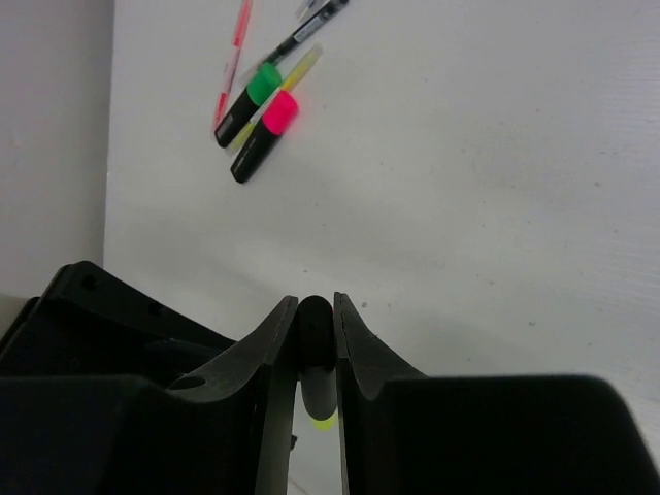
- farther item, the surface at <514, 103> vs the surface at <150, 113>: the surface at <150, 113>
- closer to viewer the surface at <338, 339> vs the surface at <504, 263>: the surface at <338, 339>
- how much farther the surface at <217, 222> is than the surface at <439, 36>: 18 cm
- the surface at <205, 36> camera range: 46 cm
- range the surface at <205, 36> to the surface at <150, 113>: 15 cm
